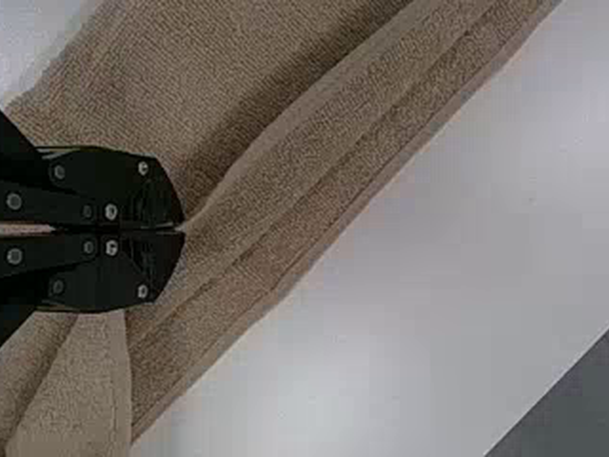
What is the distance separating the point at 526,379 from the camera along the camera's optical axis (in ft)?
0.914

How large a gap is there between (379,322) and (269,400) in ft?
0.270

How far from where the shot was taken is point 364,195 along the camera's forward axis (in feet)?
0.768

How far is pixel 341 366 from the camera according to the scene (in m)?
0.255

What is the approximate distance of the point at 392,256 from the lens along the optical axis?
24.5 cm

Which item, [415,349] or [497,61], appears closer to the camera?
[497,61]

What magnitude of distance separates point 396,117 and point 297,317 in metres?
0.128

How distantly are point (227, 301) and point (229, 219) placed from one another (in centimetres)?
4.7

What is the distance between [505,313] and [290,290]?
143 millimetres

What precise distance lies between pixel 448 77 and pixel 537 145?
0.073 meters

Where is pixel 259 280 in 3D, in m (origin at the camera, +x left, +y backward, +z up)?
(0.025, -0.237, -0.030)

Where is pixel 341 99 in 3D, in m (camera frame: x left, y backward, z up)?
(-0.020, -0.221, 0.069)

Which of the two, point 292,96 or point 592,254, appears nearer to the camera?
point 292,96

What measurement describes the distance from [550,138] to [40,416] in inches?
13.23

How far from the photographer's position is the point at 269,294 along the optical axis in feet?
0.782

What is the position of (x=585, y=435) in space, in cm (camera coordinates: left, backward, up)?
(-97.6, -138.6, -71.9)

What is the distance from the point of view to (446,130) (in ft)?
0.768

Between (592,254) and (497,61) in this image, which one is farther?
(592,254)

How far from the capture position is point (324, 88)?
22.0cm

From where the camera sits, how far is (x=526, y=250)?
25.8 centimetres

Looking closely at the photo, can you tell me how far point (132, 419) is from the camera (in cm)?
24.0
